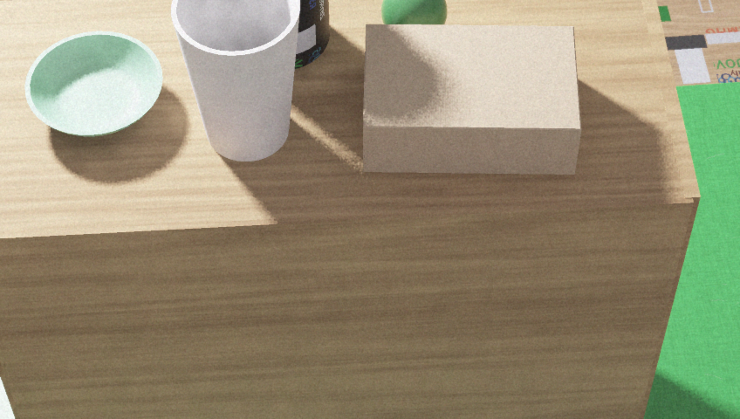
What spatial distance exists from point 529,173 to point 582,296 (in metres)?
0.109

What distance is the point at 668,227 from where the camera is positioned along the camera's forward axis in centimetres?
102.4

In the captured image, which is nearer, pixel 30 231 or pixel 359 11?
pixel 30 231

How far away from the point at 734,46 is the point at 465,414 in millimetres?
1747

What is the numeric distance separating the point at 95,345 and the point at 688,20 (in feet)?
6.345

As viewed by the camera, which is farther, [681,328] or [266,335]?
[681,328]

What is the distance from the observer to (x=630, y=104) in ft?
3.450

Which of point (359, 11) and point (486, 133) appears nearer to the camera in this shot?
point (486, 133)

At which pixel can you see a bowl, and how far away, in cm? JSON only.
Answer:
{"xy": [93, 83], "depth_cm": 105.9}

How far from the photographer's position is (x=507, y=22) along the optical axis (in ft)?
3.589

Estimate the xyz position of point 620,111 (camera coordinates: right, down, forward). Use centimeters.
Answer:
(15.8, -6.2, 104.8)

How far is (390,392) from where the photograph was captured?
1.165 meters

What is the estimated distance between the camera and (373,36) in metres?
1.028

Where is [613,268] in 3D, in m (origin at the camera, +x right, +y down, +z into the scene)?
(0.155, 0.037, 1.057)

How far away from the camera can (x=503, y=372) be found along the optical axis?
1152mm

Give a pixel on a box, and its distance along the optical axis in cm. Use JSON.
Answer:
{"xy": [470, 99], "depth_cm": 99.7}

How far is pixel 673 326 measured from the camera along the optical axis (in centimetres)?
148.9

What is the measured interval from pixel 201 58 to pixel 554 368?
36.5 centimetres

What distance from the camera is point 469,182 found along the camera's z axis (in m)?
1.015
